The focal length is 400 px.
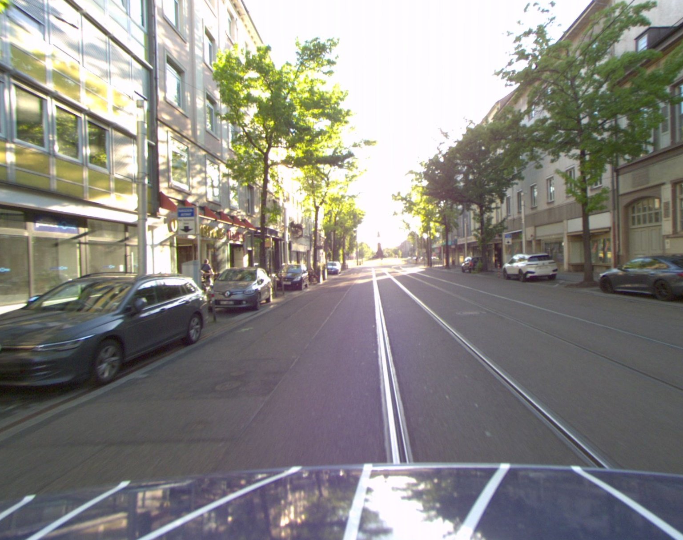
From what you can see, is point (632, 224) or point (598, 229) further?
point (598, 229)

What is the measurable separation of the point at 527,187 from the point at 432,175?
881cm

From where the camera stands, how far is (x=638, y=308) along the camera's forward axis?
11.5 meters

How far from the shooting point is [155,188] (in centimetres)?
1701

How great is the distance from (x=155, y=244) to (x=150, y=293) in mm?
10691

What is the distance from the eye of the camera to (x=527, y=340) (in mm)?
7566

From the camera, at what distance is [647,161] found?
63.8 ft

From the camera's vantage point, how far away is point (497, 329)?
8.80 meters

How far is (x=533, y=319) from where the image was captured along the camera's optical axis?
10.0 meters

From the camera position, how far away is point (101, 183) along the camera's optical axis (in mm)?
13932

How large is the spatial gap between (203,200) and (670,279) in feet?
67.5

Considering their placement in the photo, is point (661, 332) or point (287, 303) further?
point (287, 303)

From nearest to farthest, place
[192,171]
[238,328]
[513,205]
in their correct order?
1. [238,328]
2. [192,171]
3. [513,205]

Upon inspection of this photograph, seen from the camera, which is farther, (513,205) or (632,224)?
(513,205)

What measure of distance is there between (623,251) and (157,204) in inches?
940

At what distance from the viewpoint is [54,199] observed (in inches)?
450

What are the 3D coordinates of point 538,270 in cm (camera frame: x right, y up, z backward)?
(1134, -2, -2240)

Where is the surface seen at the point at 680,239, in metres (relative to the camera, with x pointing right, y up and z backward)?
(15.51, 1.41, -17.39)

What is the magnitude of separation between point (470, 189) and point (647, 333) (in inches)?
1095

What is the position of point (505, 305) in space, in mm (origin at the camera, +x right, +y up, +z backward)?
(5426, -1154, -12974)

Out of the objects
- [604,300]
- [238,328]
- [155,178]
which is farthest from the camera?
[155,178]

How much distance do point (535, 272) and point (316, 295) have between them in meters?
12.5

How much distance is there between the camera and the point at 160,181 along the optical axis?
58.2ft
